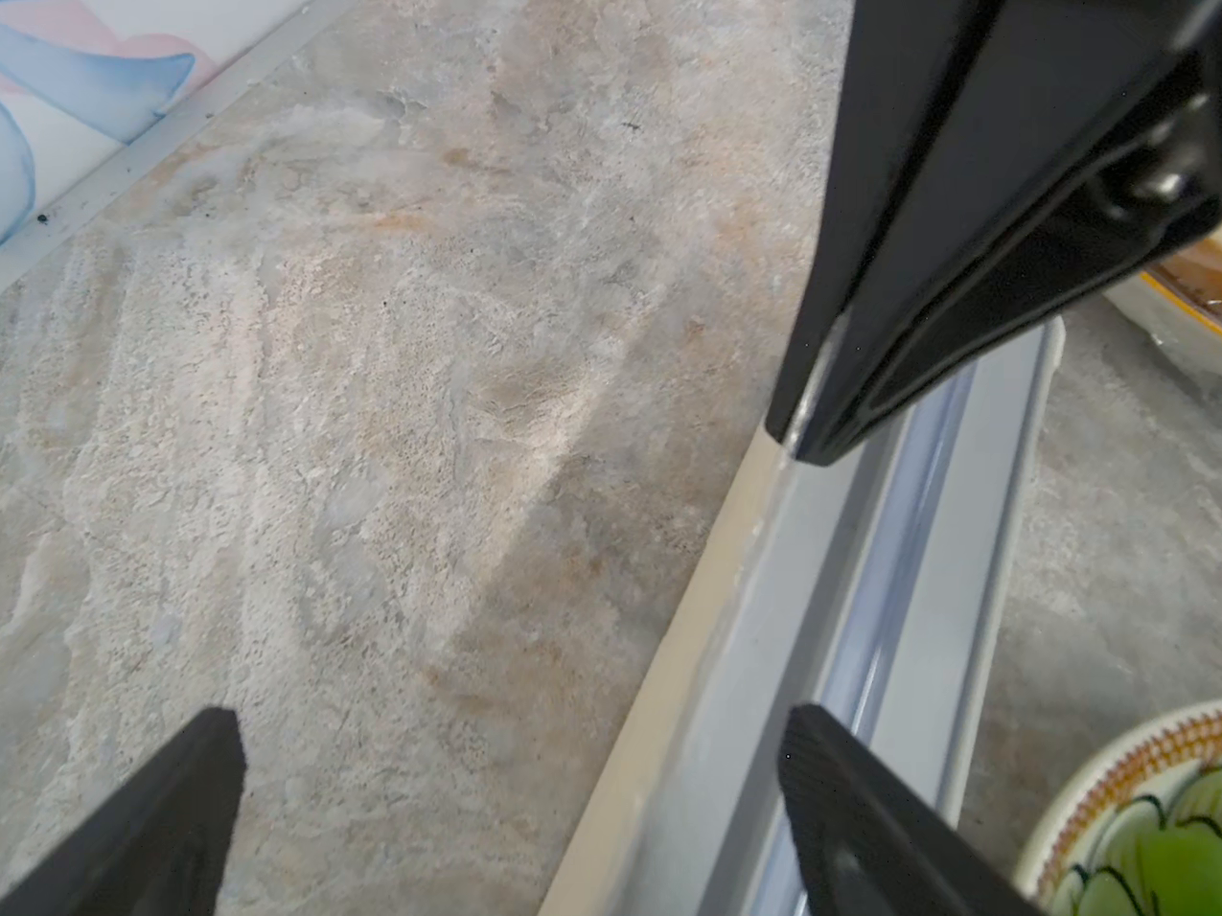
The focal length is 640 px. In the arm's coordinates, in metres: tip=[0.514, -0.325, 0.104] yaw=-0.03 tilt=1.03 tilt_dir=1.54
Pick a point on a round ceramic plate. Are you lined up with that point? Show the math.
Round ceramic plate: pixel (1177, 767)
Spot straight below the gripper: (515, 760)
Error right in the image ≈ 0.152 m
Error up in the image ≈ -0.002 m
Image right, in the arm's axes = (cos(yaw), sin(yaw)) = (cos(-0.03), sin(-0.03)) = (1.000, -0.030)
Image up, in the arm's axes = (-sin(yaw), cos(yaw)) = (0.030, 1.000)
Move = error right × image right + error up × image up = 0.152 × (1.000, -0.030) + (-0.002) × (0.030, 1.000) = (0.152, -0.007) m
Goal = tip + move = (0.514, -0.325) + (0.152, -0.007) = (0.666, -0.332) m
Length of the move = √(0.152² + (-0.007)²) = 0.152 m
Lined up (within 0.02 m)? 0.152 ≥ 0.02, so no
